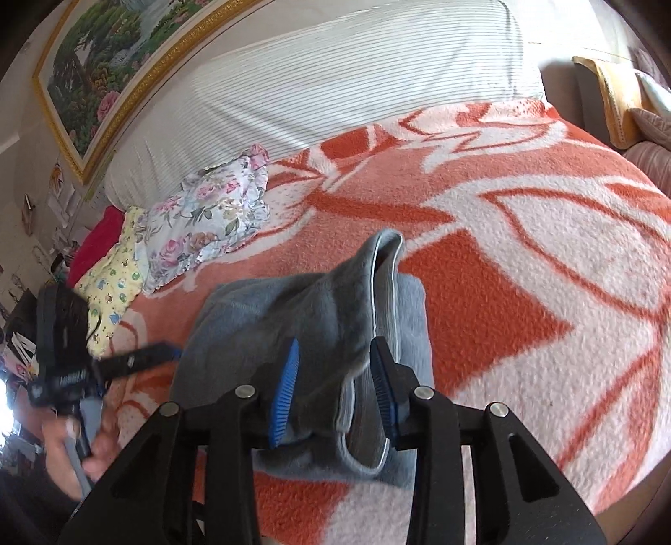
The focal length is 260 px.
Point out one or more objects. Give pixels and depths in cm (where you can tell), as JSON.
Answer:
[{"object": "gold-framed landscape painting", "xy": [109, 58]}, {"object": "yellow cartoon-print cloth", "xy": [113, 276], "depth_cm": 55.5}, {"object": "floral-print folded cloth", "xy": [209, 209], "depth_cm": 53.7}, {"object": "orange blanket", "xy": [524, 268], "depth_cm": 20.1}, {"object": "orange-and-white patterned fleece blanket", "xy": [524, 234], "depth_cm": 22.6}]

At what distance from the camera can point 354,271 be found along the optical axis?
0.577 feet

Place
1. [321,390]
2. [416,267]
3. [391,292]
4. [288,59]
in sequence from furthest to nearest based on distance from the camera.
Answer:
[288,59], [416,267], [391,292], [321,390]

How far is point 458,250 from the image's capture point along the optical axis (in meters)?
0.259

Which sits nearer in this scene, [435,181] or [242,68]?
[435,181]

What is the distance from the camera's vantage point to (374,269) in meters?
0.170

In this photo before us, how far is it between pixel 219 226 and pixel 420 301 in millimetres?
490

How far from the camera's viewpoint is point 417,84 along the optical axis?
44.3 centimetres

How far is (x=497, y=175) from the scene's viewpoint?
295 millimetres

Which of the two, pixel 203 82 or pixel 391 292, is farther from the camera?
pixel 203 82

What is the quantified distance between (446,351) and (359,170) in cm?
40.1

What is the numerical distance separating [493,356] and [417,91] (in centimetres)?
56.7

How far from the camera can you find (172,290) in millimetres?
538

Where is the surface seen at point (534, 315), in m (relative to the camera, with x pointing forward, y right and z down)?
(0.168, 0.168, 0.032)

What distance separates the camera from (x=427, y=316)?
0.724ft

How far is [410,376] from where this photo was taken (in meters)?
0.087

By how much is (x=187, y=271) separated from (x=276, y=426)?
1.950 ft

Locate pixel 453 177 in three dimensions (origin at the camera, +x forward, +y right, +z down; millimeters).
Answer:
(334, 177, -148)
